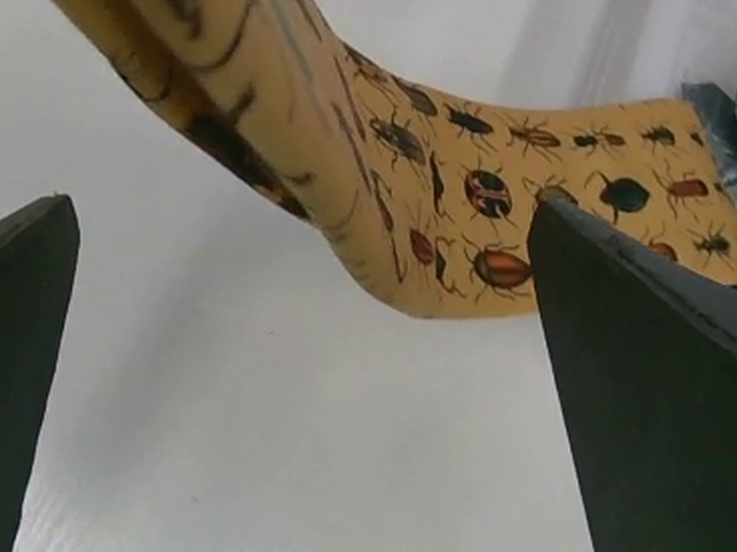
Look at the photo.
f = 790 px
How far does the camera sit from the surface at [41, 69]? 0.400 meters, roughly.
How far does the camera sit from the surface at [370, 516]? 0.364 meters, roughly.
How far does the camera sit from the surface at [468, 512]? 0.379 meters, roughly.
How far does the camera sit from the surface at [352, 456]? 0.373 meters, roughly.
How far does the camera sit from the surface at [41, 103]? 0.392 meters, roughly.
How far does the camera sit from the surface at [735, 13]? 0.498 meters, roughly.
